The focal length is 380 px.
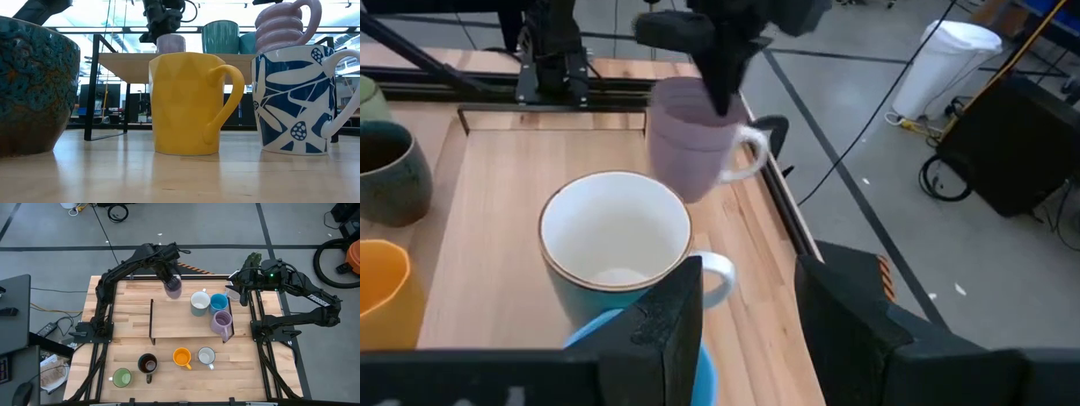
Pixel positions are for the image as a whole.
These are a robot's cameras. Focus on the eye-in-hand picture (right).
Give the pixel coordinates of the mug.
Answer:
(688, 138)

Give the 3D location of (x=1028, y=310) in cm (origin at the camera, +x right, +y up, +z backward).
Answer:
(139.9, -48.9, -170.7)

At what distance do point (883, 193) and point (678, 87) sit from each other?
75.65 inches

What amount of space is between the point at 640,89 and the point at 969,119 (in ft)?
6.721

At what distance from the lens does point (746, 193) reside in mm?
665

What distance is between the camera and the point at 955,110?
267.0cm

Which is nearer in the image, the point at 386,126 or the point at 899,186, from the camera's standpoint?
the point at 386,126

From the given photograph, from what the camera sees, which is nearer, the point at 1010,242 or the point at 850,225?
the point at 850,225

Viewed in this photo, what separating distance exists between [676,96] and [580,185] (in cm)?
15.6

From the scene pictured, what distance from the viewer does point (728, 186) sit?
26.25 inches

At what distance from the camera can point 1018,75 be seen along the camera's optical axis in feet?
6.574

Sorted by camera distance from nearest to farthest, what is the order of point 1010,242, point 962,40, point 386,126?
point 386,126
point 1010,242
point 962,40

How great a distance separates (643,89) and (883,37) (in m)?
3.555

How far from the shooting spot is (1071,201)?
2275 mm

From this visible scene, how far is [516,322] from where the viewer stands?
298mm

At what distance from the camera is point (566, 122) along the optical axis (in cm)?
69.2

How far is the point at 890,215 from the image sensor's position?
1942 millimetres

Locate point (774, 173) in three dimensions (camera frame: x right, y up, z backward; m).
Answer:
(0.098, 0.053, -0.688)
